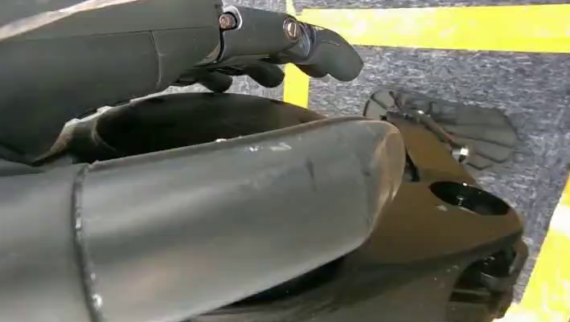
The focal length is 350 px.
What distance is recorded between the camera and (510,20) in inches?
18.63

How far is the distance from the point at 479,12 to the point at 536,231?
13.04 inches

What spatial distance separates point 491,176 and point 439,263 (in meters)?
0.464

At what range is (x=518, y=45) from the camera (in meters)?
0.475

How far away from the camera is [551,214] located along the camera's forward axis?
50.8cm

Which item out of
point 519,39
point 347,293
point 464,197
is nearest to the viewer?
point 347,293

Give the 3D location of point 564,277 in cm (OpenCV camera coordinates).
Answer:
(41.4, 17.3, 52.5)

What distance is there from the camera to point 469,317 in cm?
16.8

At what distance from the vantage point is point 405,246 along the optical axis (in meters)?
0.141

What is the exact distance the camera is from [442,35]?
1.700ft

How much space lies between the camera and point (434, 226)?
166mm

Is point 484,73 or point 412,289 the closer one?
point 412,289

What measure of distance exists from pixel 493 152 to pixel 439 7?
228 mm

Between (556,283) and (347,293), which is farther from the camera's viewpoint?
(556,283)

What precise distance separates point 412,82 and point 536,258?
327mm

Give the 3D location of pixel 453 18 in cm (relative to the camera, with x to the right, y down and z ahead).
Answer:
(24.3, -20.7, 50.6)

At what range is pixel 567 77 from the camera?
0.459m

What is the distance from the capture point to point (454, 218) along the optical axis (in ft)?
0.586

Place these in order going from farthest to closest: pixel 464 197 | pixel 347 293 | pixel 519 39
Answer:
pixel 519 39 → pixel 464 197 → pixel 347 293

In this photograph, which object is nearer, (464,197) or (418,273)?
(418,273)

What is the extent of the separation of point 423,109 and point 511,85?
0.119 m

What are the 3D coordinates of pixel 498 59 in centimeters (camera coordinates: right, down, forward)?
(29.7, -14.2, 48.9)

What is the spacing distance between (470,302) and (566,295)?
1.674 ft
